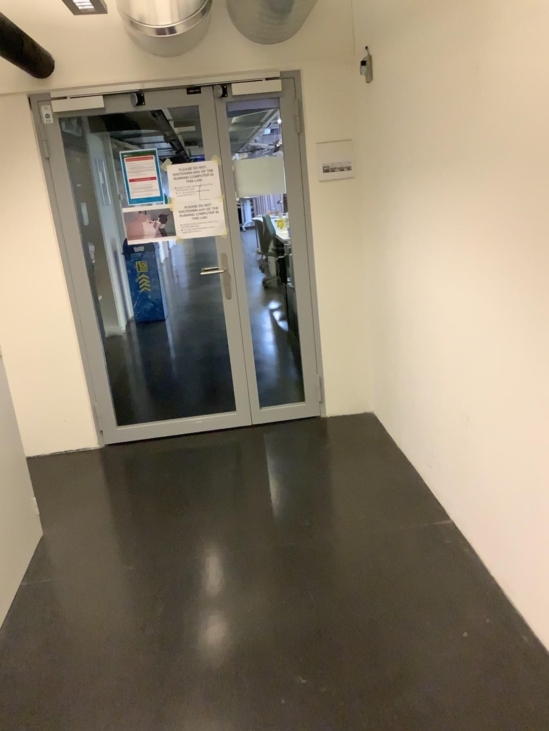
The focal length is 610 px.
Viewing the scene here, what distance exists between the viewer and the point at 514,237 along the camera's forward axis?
72.3 inches

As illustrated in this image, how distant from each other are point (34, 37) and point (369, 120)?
183 centimetres

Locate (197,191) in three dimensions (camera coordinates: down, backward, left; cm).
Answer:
(-98, -358, 45)

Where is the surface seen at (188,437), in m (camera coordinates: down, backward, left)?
(0.51, -3.93, 0.55)

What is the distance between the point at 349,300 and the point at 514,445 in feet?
6.44

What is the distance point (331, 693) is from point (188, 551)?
1.01m

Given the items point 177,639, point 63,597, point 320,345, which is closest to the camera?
point 177,639

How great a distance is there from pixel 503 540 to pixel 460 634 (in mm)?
358

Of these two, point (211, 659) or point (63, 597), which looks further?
point (63, 597)

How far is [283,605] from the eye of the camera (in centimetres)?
231

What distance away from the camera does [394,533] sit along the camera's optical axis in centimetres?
268

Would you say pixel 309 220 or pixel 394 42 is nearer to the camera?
pixel 394 42

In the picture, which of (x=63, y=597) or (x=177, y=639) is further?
(x=63, y=597)

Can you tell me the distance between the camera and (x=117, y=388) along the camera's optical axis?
3902mm

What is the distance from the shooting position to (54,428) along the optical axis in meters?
3.85

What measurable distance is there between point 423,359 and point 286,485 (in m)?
0.98

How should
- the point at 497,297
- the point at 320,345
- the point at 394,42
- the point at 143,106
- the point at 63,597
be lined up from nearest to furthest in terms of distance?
the point at 497,297 → the point at 63,597 → the point at 394,42 → the point at 143,106 → the point at 320,345

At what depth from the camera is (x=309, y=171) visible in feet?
11.8

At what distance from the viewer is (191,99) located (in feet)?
11.2

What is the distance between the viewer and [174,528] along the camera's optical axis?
2.89m

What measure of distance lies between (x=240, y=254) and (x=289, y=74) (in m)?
1.05

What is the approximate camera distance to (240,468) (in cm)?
344

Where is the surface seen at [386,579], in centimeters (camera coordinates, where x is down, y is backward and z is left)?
(88, -240, -44)
